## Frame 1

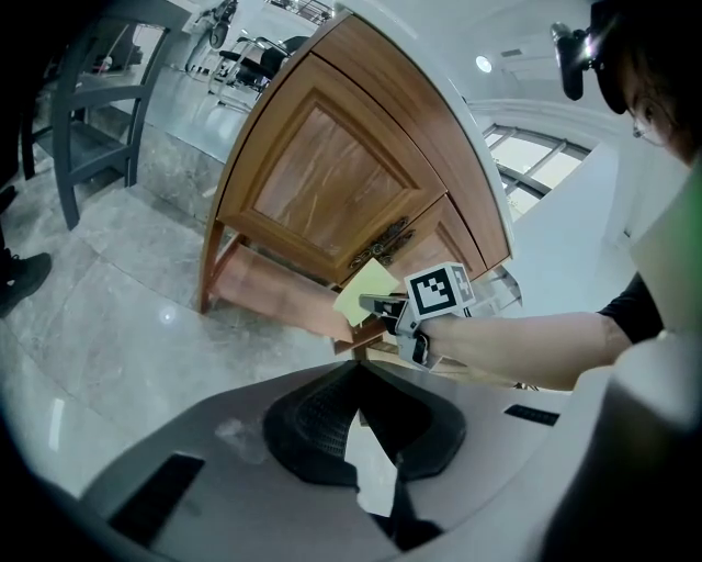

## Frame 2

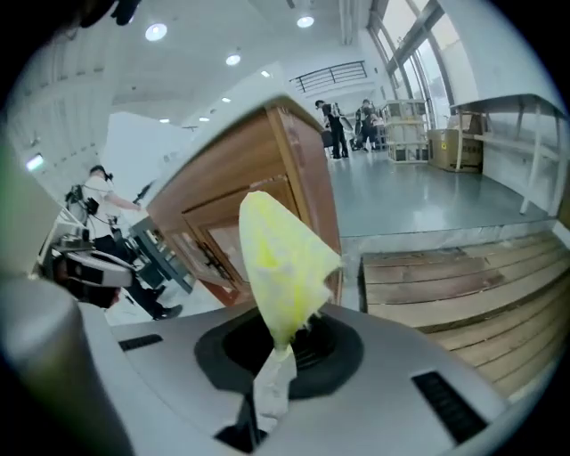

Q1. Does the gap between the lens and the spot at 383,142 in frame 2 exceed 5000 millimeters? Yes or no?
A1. no

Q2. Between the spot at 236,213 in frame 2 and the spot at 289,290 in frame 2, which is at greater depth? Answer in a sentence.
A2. The spot at 236,213 in frame 2, it's more distant.

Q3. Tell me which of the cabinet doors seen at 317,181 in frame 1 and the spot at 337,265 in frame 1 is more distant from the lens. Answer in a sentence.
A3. My answer is the spot at 337,265 in frame 1.

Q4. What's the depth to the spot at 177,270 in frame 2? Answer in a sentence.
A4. The spot at 177,270 in frame 2 sits about 969 millimeters away.

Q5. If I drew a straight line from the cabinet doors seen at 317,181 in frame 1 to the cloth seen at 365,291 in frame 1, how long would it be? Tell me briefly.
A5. Approximately 215 millimeters.

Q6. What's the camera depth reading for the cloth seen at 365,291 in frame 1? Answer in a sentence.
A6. I'd say 332 millimeters.

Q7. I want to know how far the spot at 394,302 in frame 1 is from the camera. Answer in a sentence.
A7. I'd estimate 262 millimeters.

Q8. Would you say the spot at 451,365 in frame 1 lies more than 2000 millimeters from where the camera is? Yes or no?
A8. no

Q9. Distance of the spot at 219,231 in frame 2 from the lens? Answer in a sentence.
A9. Its depth is about 259 millimeters.

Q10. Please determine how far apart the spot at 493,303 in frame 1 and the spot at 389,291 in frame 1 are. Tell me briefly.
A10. approx 2143 millimeters

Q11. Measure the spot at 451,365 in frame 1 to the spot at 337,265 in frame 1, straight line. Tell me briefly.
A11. Around 1595 millimeters.

